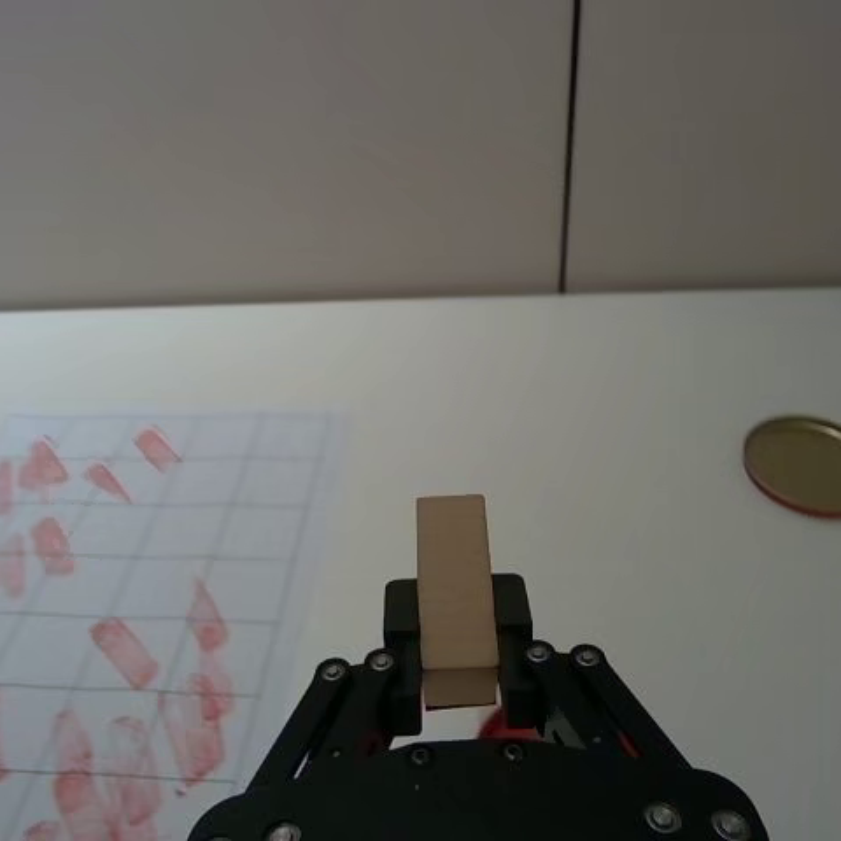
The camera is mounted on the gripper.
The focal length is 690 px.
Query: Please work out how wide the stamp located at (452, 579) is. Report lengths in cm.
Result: approx. 1.7 cm
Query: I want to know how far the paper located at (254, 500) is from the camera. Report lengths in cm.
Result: approx. 35.3 cm
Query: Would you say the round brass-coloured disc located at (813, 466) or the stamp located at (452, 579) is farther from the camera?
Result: the round brass-coloured disc
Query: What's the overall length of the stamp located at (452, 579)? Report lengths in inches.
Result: approx. 1.9 in
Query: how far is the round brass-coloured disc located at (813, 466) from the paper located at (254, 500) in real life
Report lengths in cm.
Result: approx. 28.3 cm
